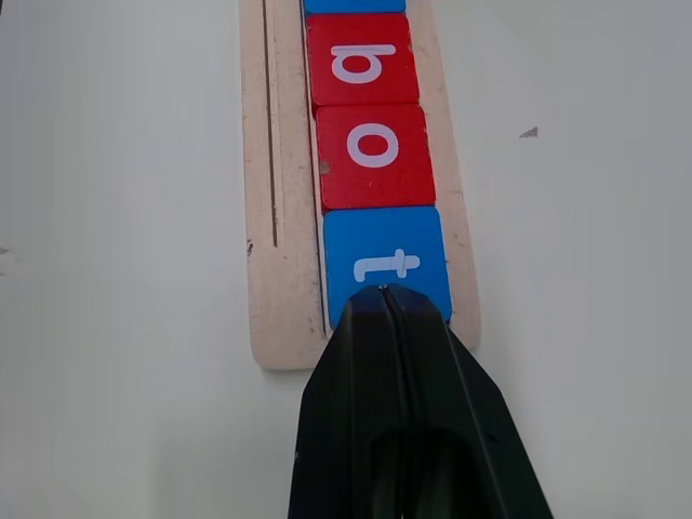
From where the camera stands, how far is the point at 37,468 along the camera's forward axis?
4.15 inches

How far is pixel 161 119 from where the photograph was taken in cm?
12.7

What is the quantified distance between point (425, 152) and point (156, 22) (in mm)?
96

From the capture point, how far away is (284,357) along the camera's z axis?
0.10 metres

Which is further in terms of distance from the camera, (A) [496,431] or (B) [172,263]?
(B) [172,263]

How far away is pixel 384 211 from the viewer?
0.363 feet

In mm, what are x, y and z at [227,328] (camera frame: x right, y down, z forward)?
(-30, 18, 113)

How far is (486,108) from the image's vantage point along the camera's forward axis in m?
0.13

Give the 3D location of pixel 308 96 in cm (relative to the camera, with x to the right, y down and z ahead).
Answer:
(-0.9, -4.7, 12.2)

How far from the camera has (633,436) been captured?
114 millimetres

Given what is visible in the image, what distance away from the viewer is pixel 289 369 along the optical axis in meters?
0.10

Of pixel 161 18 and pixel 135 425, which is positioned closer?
pixel 135 425

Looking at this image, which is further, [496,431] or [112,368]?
[112,368]

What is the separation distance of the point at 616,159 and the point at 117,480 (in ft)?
0.55

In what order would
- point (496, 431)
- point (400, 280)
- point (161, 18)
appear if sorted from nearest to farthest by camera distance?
point (496, 431) → point (400, 280) → point (161, 18)

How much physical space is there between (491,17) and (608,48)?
0.133ft

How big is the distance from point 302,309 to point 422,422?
54 millimetres

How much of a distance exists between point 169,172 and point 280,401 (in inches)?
2.82

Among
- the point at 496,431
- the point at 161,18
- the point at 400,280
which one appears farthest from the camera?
the point at 161,18

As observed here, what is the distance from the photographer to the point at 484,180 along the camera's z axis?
12.8 cm

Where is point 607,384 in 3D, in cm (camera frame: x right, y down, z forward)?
(7.4, 3.5, 11.7)

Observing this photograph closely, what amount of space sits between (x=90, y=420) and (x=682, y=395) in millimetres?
160

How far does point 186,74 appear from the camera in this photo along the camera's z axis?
131 mm
